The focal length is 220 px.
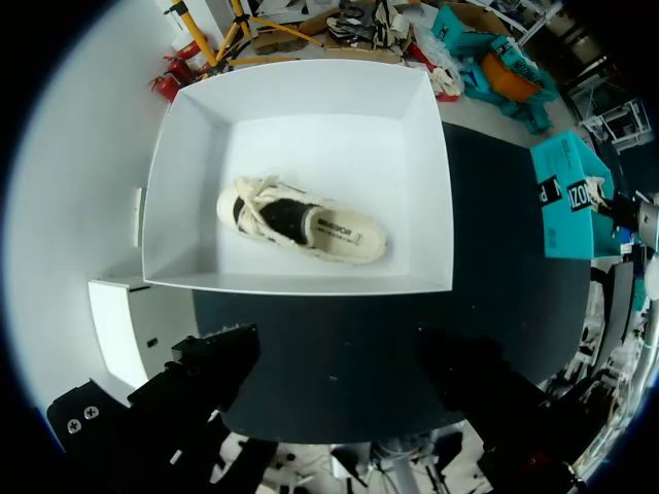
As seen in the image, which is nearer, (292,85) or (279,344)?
(292,85)

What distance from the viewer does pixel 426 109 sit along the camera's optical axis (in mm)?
228

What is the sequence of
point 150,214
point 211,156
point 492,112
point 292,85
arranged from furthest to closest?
1. point 492,112
2. point 211,156
3. point 292,85
4. point 150,214

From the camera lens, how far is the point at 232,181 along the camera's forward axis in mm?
338

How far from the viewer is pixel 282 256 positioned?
0.341 meters

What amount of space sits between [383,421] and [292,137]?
0.584m

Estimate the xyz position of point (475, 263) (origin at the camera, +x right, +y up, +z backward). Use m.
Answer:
(0.261, -0.020, -0.349)

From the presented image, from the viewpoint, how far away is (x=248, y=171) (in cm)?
33.8

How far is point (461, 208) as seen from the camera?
0.347 metres

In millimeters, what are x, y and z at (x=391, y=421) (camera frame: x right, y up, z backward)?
(118, -357, -349)

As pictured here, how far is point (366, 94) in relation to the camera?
27.8 centimetres

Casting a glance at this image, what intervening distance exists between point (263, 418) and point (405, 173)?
22.05 inches

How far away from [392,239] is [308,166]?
184 mm

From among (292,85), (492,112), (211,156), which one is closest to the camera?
(292,85)

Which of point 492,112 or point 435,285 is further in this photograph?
point 492,112

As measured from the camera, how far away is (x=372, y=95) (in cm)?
27.8

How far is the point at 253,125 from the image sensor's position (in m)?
0.338

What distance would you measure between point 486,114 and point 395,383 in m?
0.871

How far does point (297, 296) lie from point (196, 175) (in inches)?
11.08

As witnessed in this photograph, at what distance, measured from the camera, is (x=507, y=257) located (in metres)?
0.350

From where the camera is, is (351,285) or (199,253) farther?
(199,253)

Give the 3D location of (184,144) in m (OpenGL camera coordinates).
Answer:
(-0.250, 0.180, -0.262)

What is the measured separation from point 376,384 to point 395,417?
0.113 meters
